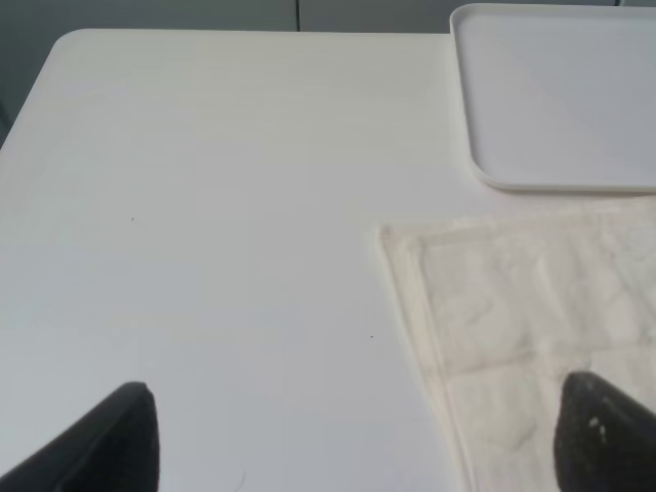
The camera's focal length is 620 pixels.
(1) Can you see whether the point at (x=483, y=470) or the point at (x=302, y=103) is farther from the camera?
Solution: The point at (x=302, y=103).
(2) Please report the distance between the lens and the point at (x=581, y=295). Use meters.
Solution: Roughly 0.440 m.
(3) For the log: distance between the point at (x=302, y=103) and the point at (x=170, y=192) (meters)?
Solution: Roughly 0.158 m.
